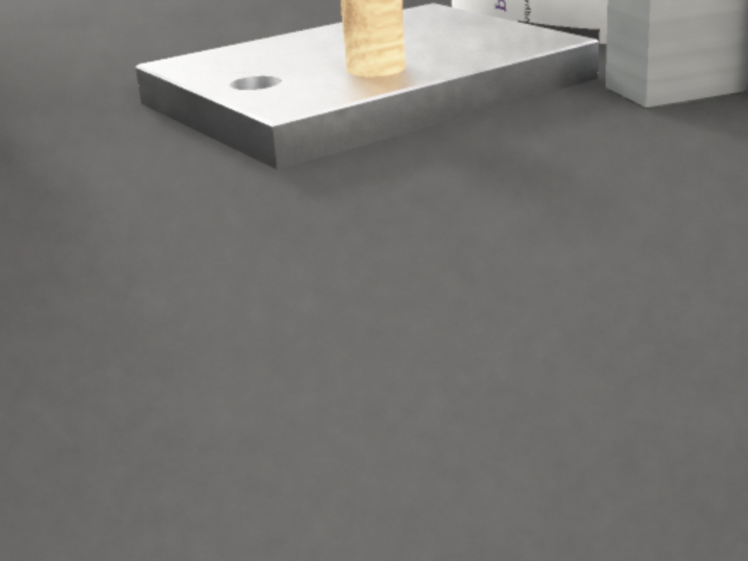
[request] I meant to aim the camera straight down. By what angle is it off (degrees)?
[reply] Approximately 64 deg.
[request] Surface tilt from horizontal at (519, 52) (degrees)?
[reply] Approximately 2 deg.
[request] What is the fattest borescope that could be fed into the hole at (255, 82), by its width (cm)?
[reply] Approximately 1.1 centimetres.
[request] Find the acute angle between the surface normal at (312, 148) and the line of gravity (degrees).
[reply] Approximately 90 deg.
